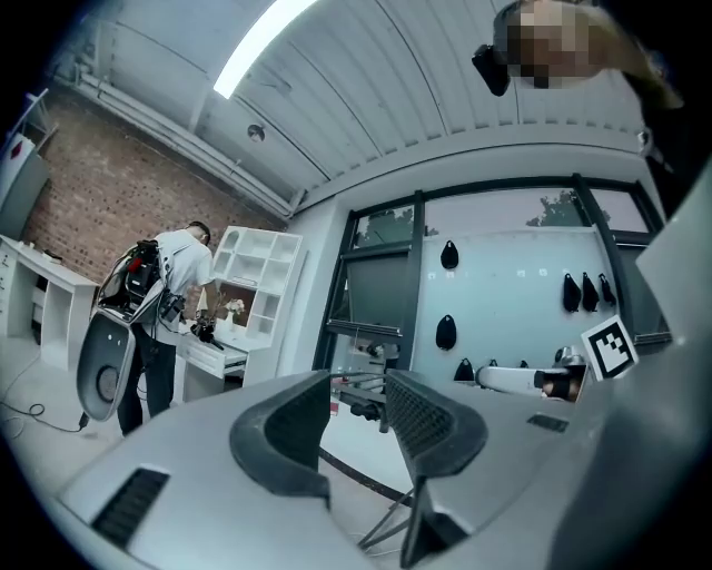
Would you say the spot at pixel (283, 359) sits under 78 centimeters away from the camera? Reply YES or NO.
NO
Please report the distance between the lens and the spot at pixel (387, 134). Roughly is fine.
131 centimeters
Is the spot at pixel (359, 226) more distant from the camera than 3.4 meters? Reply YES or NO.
NO
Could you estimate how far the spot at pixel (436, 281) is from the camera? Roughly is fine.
133 centimeters
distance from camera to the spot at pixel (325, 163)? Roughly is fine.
177 centimeters
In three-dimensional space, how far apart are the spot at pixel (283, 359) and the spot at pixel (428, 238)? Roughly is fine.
185 centimeters
